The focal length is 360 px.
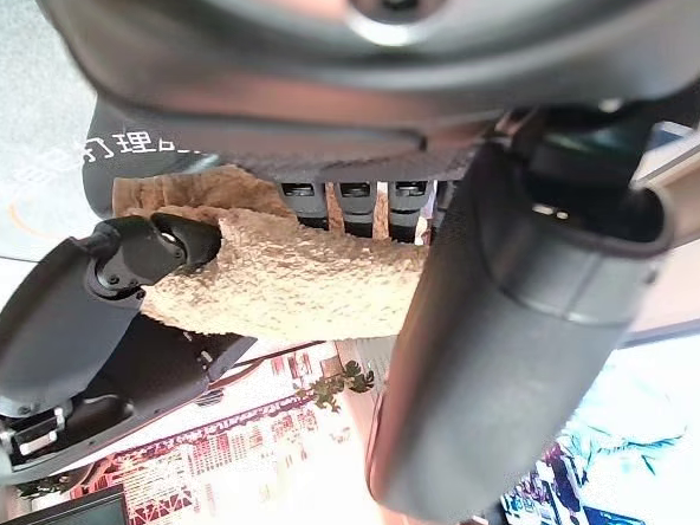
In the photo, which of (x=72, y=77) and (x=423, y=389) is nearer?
(x=423, y=389)

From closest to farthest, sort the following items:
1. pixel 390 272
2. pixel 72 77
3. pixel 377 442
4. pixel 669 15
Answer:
1. pixel 669 15
2. pixel 377 442
3. pixel 390 272
4. pixel 72 77

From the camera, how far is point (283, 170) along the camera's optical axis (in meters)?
0.103

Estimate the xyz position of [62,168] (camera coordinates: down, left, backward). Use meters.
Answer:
(-0.203, 0.627, -0.829)

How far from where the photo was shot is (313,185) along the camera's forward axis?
0.397 ft

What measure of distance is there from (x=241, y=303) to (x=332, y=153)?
11.9 centimetres

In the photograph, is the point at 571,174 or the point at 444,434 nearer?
the point at 571,174

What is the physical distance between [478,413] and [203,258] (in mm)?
147

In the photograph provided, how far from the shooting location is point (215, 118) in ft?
0.211

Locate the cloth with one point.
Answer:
[293, 274]

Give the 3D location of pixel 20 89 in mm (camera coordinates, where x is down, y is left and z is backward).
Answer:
(-296, 563, -652)

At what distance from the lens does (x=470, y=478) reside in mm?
79

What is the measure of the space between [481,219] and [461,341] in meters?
0.022

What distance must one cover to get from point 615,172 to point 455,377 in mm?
43

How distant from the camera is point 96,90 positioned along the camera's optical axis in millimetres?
66

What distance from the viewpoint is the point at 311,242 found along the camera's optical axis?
138mm

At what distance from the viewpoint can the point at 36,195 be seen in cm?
87.2

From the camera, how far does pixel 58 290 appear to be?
0.162 meters
